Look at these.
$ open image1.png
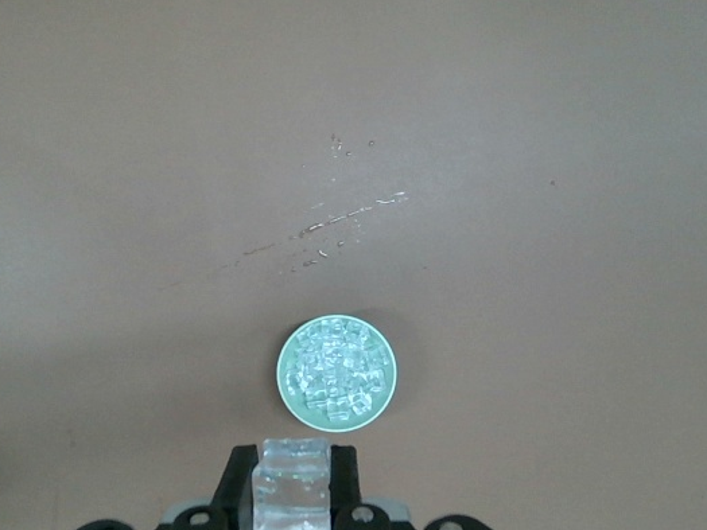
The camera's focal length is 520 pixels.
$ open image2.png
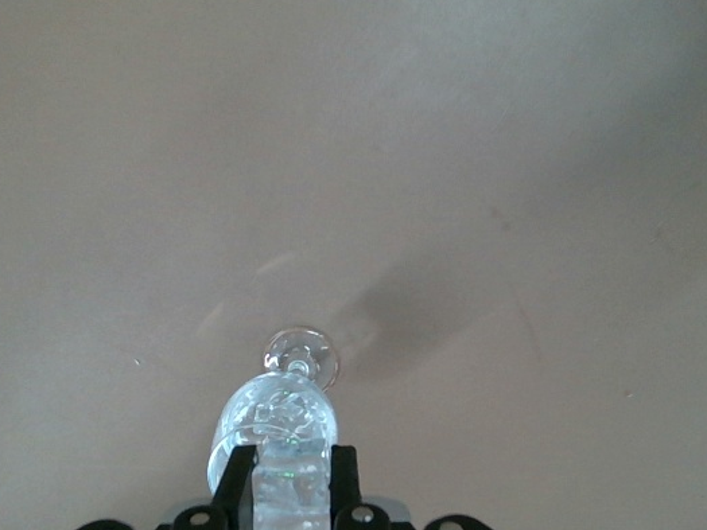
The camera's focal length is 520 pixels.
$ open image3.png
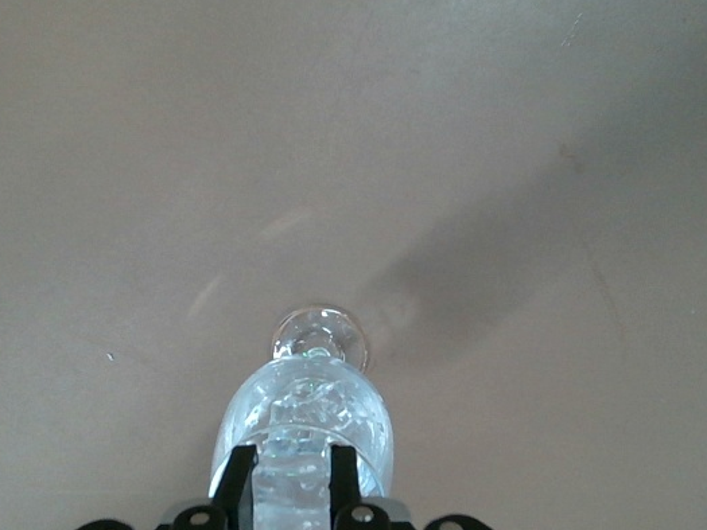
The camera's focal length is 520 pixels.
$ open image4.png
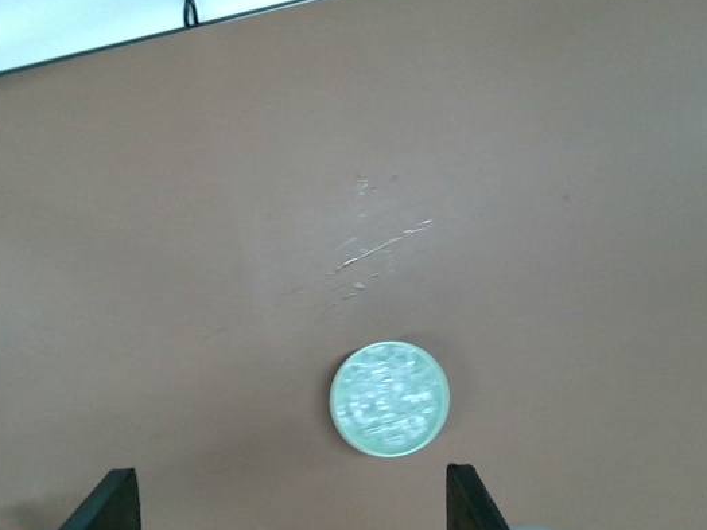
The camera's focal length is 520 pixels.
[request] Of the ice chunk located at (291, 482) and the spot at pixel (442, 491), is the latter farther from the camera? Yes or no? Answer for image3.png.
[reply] yes
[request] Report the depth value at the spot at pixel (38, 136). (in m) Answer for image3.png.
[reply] 0.351
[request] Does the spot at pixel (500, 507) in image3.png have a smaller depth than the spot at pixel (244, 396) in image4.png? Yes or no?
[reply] yes
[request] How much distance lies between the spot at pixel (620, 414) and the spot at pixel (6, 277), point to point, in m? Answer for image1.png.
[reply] 0.775
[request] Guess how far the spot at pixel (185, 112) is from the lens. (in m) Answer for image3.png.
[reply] 0.352
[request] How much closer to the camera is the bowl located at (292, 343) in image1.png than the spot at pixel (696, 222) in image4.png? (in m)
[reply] 0.111
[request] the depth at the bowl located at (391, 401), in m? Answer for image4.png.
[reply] 0.620
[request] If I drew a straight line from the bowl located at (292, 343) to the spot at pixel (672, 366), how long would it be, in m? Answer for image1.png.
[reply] 0.472
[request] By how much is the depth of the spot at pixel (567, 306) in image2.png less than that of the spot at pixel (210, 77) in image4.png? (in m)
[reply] 0.182
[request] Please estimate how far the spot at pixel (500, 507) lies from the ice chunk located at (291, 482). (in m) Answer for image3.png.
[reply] 0.294
